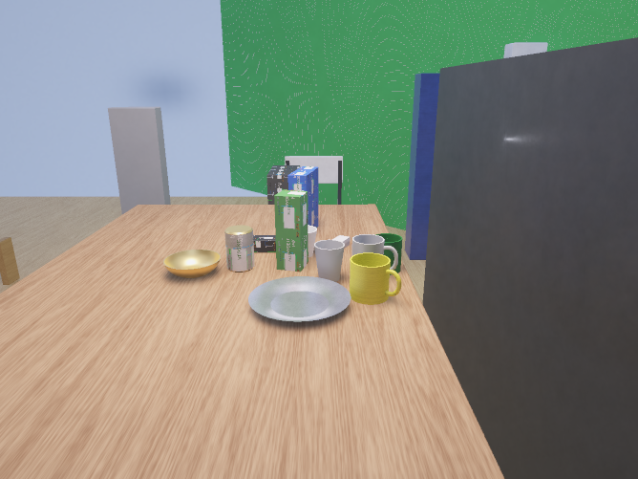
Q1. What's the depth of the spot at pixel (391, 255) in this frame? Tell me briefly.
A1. It's 116.1 centimeters away.

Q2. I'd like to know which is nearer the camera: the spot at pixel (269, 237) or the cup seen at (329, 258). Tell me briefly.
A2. Pretty sure it's the cup seen at (329, 258).

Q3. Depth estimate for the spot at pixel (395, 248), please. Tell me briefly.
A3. About 115.8 centimeters.

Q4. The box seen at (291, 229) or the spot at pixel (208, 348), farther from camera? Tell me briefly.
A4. The box seen at (291, 229), I'd say.

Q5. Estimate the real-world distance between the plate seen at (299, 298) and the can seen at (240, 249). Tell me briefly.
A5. I'd say 23.4 centimeters.

